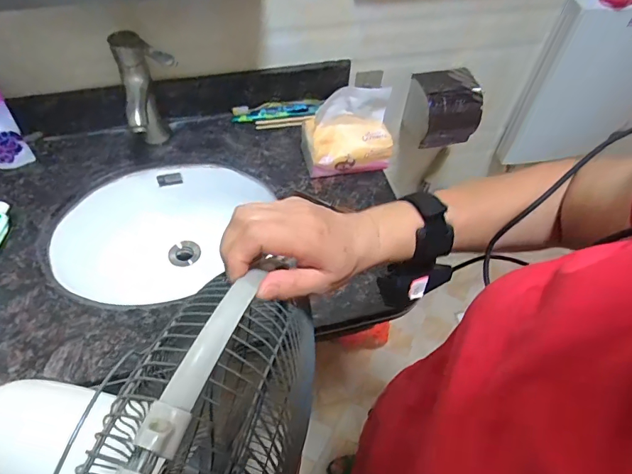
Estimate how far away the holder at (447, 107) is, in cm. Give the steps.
Edge pixels: (403, 111), (482, 111)
Real span ≈ 17.8 cm
Apparent span = 482 - 403 = 79 px
Focal length ≈ 430 px
Distance from the camera = focal length × real span / apparent span = 430 × 17.8 / 79 = 96.9 cm
